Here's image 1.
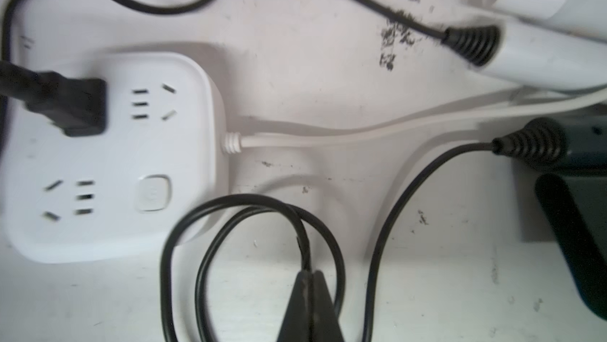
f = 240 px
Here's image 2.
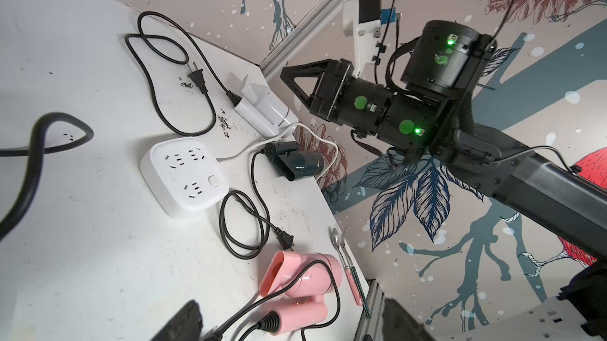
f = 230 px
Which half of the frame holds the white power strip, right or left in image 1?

left

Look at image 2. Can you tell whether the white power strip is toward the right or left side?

left

